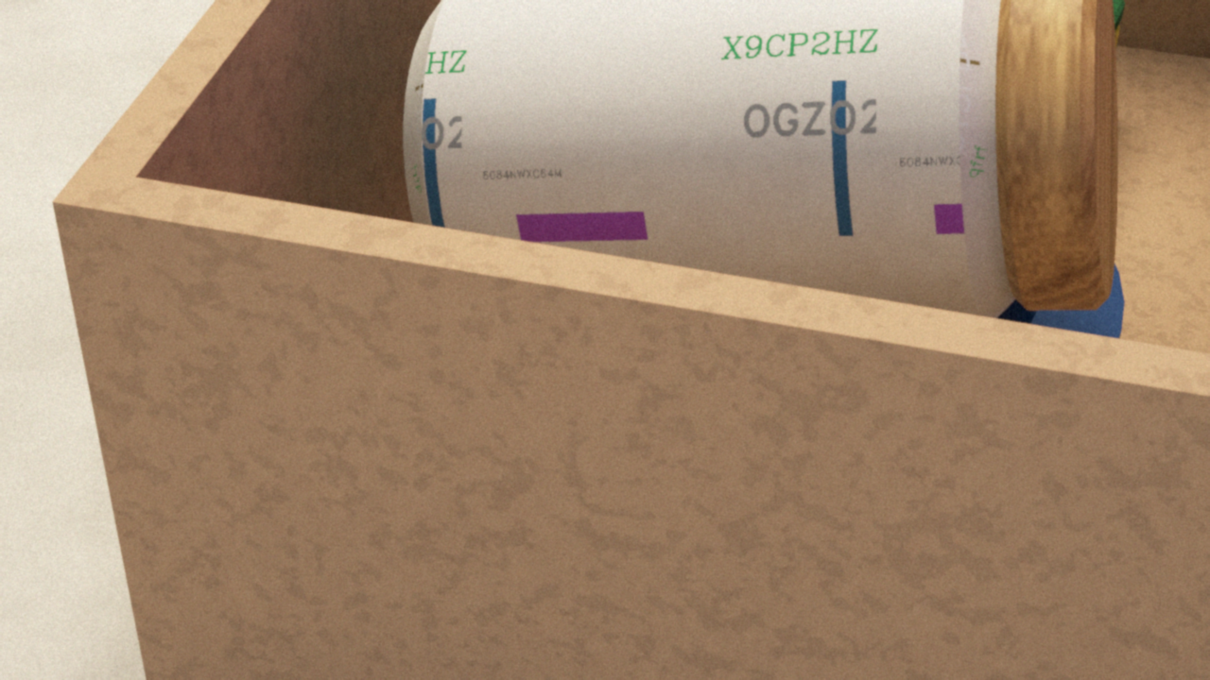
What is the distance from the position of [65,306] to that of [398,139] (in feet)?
0.33

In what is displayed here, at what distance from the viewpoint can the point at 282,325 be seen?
290 mm

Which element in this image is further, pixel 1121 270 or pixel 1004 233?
pixel 1121 270

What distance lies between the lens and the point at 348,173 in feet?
1.27

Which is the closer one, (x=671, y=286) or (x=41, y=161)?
(x=671, y=286)

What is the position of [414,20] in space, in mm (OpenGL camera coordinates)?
(-39, 66, -411)

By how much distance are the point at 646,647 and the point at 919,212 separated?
81mm

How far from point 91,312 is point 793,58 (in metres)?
0.12

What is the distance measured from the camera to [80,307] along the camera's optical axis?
298 millimetres

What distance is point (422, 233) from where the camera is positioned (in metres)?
0.28

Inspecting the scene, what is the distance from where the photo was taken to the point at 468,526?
30.7 cm

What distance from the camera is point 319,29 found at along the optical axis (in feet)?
1.17

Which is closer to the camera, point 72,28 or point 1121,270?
point 1121,270

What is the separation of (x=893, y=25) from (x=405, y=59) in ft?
0.42

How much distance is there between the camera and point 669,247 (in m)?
0.33

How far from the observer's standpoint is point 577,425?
0.944 ft

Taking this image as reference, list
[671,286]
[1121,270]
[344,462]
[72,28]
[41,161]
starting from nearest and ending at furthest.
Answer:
1. [671,286]
2. [344,462]
3. [1121,270]
4. [41,161]
5. [72,28]

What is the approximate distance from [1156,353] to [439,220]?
128mm

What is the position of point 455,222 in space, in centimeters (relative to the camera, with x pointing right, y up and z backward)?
(-2.5, 2.0, -33.7)

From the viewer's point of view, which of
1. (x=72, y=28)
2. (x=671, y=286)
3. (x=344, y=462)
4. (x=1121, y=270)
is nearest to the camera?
(x=671, y=286)

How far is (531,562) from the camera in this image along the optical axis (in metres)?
0.31

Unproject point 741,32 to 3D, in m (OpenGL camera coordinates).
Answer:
(0.022, 0.050, -0.321)
